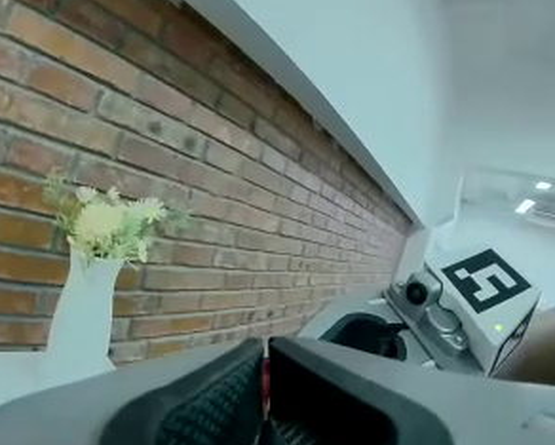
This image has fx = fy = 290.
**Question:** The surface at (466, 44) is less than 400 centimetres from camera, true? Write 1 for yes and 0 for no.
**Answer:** 1

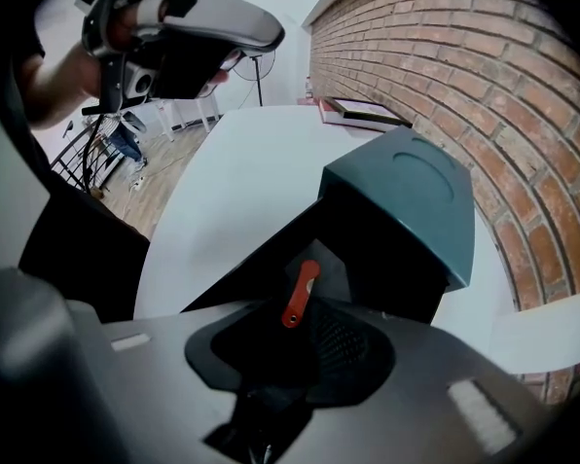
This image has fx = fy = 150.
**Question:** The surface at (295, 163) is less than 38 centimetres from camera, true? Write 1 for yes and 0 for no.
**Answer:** 1

